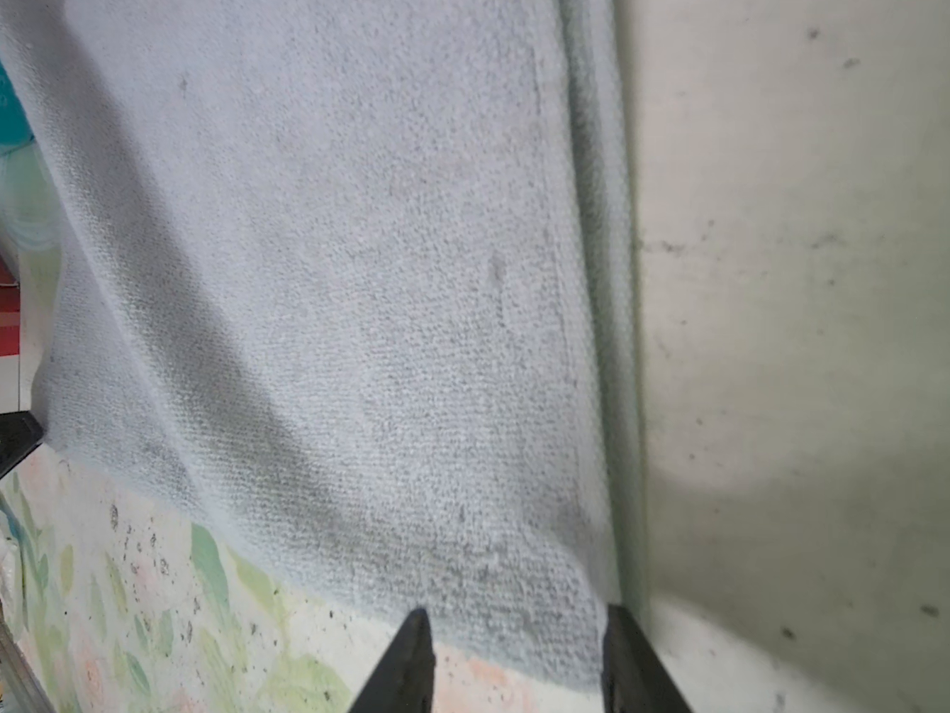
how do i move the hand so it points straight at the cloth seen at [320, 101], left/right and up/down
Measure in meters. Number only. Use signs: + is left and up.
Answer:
+0.051, +0.088
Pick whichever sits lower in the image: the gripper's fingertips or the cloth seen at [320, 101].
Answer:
the gripper's fingertips
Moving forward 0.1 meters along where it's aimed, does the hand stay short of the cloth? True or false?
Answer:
false
